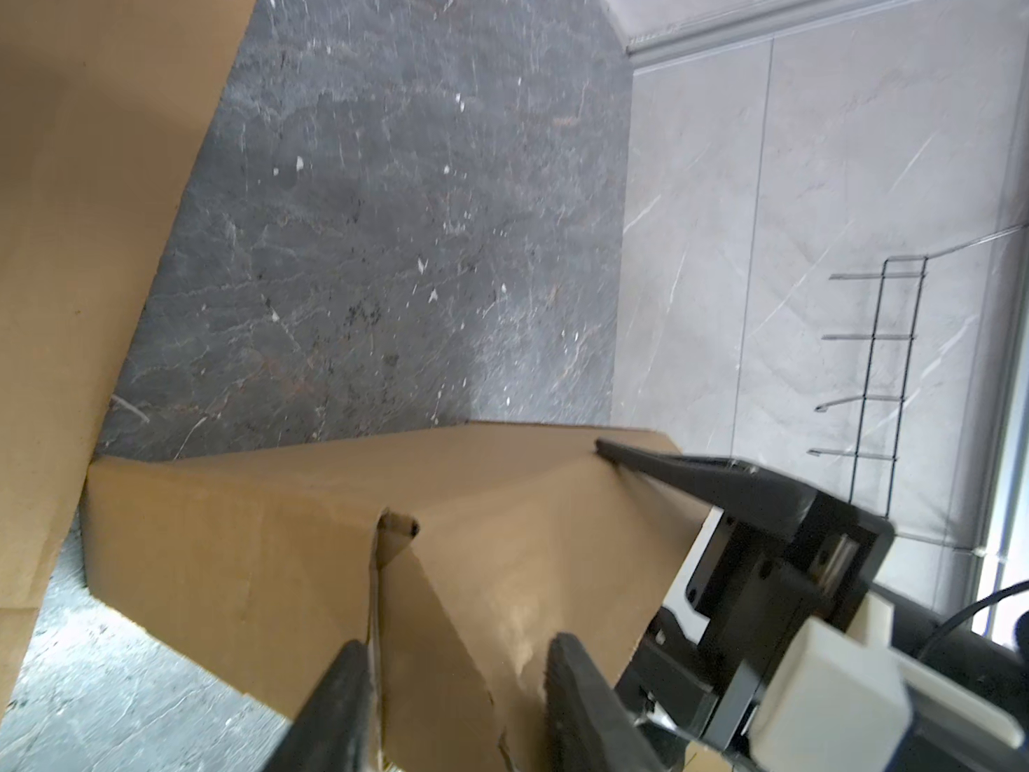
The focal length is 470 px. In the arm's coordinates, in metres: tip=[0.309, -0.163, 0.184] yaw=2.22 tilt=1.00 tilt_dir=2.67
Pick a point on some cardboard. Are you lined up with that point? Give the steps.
Cardboard: at (242, 550)
Going straight down, the gripper lands at: (454, 670)
Error right in the image: about -0.003 m
Error up in the image: about 0.007 m
Image right, in the arm's axes = (cos(yaw), sin(yaw)) = (cos(2.22), sin(2.22)) = (-0.605, 0.797)
Image up, in the arm's axes = (-sin(yaw), cos(yaw)) = (-0.797, -0.605)
Move = error right * image right + error up * image up = -0.003 * (-0.605, 0.797) + 0.007 * (-0.797, -0.605) = (-0.004, -0.007) m
Goal = tip + move = (0.309, -0.163) + (-0.004, -0.007) = (0.305, -0.170) m
Distance to move = sqrt((-0.004)^2 + (-0.007)^2) = 0.008 m
Lined up (within 0.02 m)? 0.008 < 0.02, so yes
